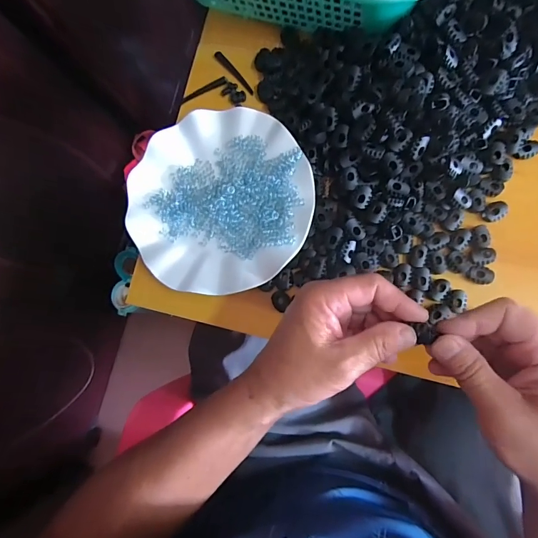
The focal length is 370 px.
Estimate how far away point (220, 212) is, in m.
0.359
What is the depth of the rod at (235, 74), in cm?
40.4
